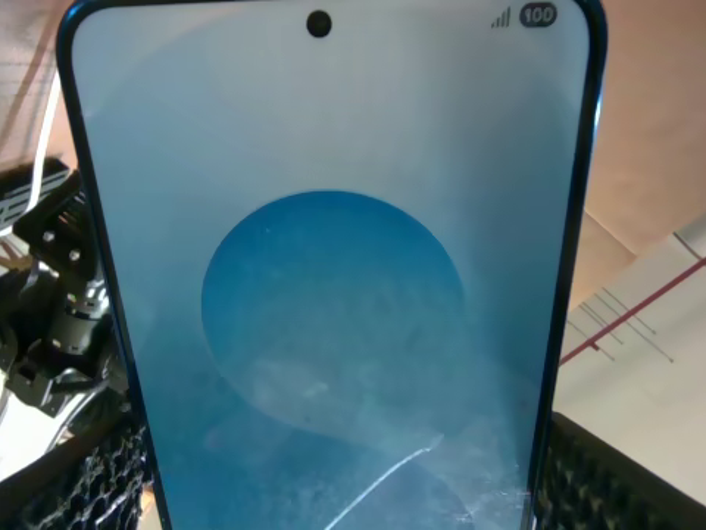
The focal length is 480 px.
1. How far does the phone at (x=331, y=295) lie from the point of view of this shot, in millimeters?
Its depth is about 81 mm.
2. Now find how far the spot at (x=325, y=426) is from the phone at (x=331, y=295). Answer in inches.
~1.0 in
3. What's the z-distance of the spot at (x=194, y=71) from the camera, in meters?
It's roughly 0.069 m from the lens.
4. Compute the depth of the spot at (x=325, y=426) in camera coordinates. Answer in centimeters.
8.9 cm.
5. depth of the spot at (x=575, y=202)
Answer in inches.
2.9 in.
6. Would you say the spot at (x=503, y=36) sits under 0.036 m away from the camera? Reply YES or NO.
NO
